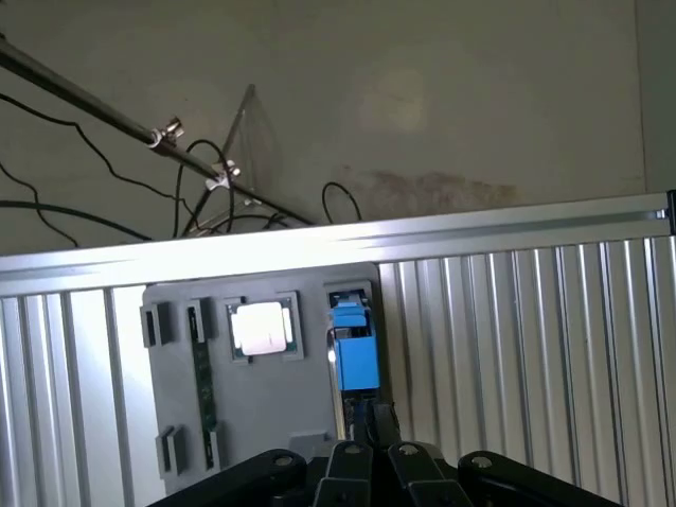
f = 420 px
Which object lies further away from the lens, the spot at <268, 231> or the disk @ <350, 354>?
The spot at <268, 231>
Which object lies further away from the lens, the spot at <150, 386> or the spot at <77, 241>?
The spot at <77, 241>
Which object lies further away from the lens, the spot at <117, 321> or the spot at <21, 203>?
The spot at <21, 203>
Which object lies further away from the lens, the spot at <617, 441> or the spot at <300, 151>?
The spot at <300, 151>
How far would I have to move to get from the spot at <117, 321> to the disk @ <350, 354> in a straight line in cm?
Around 26.1 cm
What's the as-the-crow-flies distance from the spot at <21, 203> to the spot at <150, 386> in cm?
Around 118.0 cm
